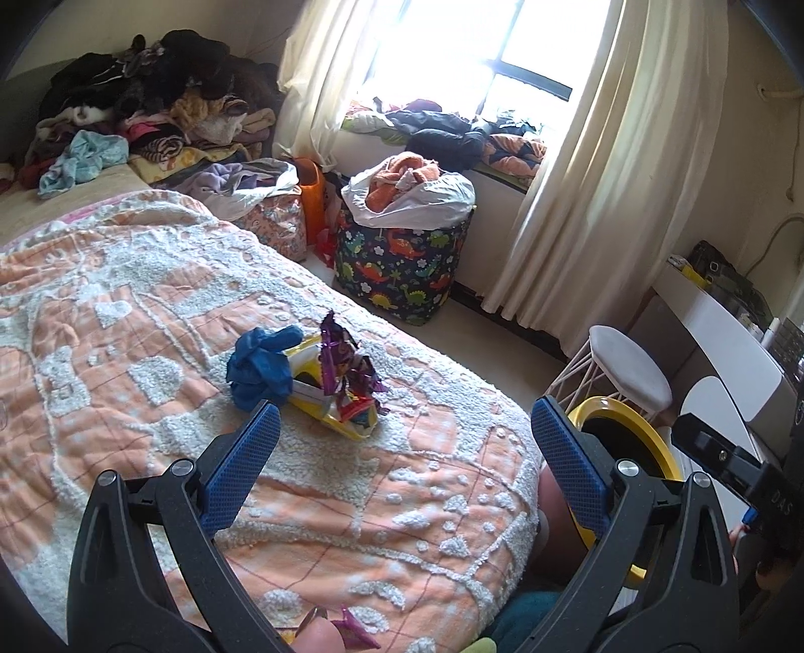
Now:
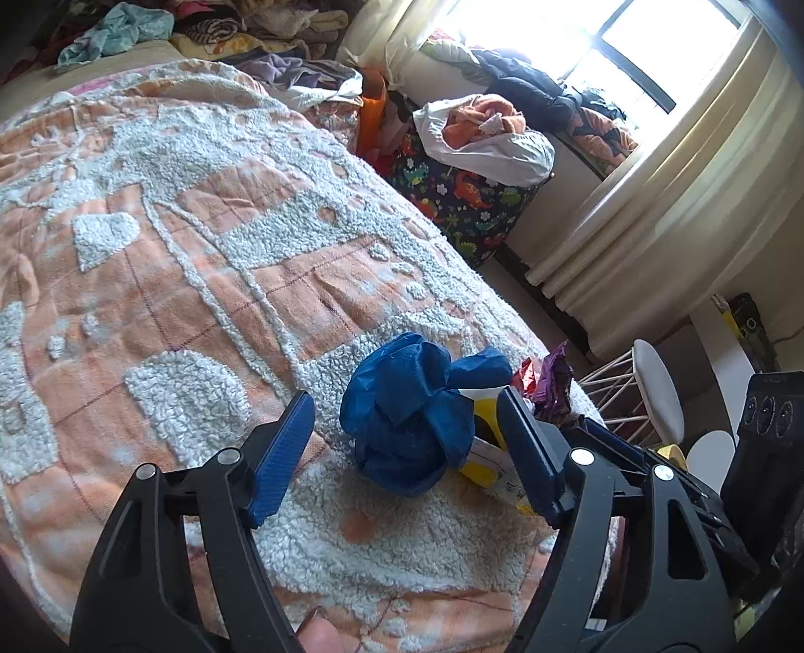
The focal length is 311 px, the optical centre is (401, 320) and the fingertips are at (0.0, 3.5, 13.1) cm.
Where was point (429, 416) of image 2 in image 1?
[253, 359]
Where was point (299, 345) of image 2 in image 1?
[209, 348]
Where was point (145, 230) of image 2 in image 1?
[135, 308]
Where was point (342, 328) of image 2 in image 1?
[233, 339]
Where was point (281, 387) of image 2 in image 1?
[200, 367]
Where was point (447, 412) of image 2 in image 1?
[265, 359]
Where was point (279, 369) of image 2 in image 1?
[199, 359]
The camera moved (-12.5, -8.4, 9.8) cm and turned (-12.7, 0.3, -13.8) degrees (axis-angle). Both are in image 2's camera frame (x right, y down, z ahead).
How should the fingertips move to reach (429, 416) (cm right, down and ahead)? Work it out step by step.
Same point in image 1: (253, 359)
Lens distortion: too large to triangulate
Depth ≈ 11.6 cm
Right of the camera = (x - centre x) * depth / focal length = (429 - 401) * 11.6 / 311 = 1.0 cm
Down from the camera = (y - centre y) * depth / focal length = (416 - 320) * 11.6 / 311 = 3.6 cm
From the fingertips = (right, down, depth) - fingertips = (1.0, 3.6, 11.6) - (0.0, 3.5, 13.1) = (1.0, 0.1, -1.5) cm
Would the fingertips close on that exact spot? yes
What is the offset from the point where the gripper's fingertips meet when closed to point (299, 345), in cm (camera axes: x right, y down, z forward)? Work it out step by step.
Same point in image 1: (209, 348)
Lens distortion: significant, but it mostly cancels in the depth
With the camera's turn undone = (209, 348) rotated by (12.7, -0.3, 13.8) degrees = (210, 231)
Parallax in y = 231 - 345 = -114 px
Pixels from centre = 231 - 320 = -89 px
Depth = (focal length * move down - pixels from centre * move ahead) / parallax = (311 * (-8.4) - (-89) * 9.8) / (-114) = (-2612.4 - (-872.2)) / (-114) = -1740.2 / (-114) = 15.3 cm
Right of the camera ≈ -5.3 cm
Down from the camera ≈ 1.3 cm
From the fingertips = (right, down, depth) - fingertips = (-5.3, 1.3, 15.3) - (0.0, 3.5, 13.1) = (-5.3, -2.2, 2.2) cm
Would the fingertips close on that exact spot? no
